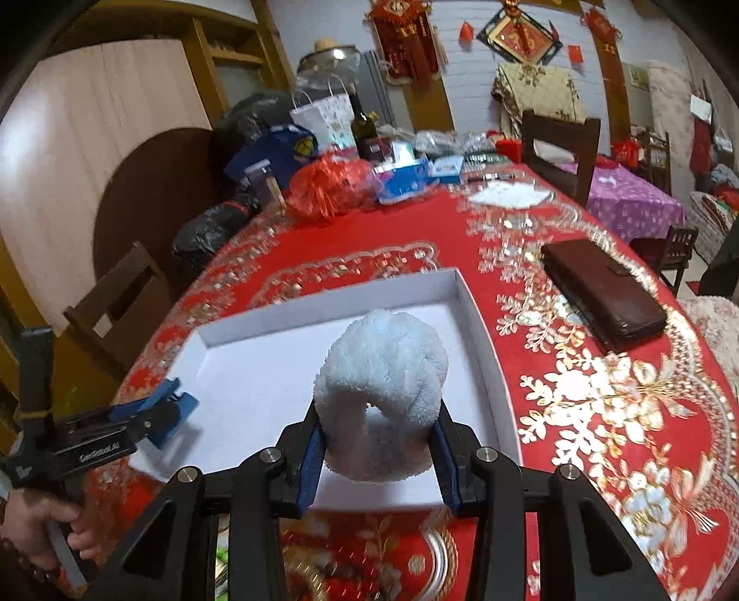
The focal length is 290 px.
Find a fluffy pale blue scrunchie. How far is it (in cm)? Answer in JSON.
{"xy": [383, 397], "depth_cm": 8.5}
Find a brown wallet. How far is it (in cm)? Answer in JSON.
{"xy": [604, 291], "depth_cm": 20.5}
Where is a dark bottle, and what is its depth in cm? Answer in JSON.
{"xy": [363, 124], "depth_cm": 69.8}
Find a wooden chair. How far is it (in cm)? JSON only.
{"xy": [560, 147], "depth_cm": 49.5}
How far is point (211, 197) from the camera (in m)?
1.116
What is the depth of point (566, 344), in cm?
20.4
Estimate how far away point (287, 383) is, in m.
0.259
